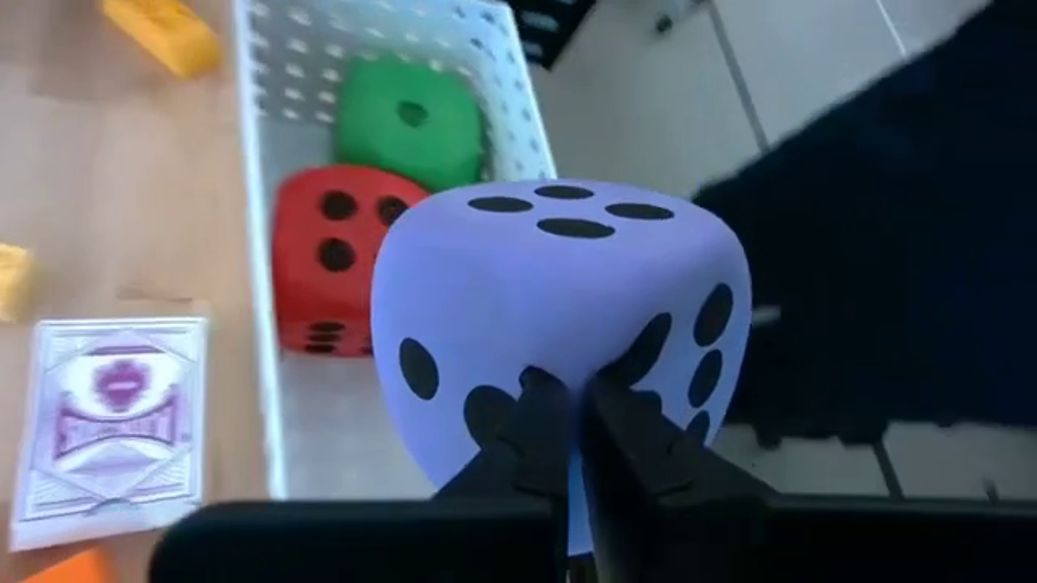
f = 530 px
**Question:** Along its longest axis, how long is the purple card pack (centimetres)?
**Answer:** 9.7

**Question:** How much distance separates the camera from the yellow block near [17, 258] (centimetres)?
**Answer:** 24.2

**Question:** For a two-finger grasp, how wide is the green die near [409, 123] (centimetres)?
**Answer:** 8.1

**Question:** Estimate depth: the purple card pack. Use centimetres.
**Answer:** 23.4

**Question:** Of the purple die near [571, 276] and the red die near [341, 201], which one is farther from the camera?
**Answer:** red die

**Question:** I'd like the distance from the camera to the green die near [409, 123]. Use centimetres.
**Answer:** 29.0

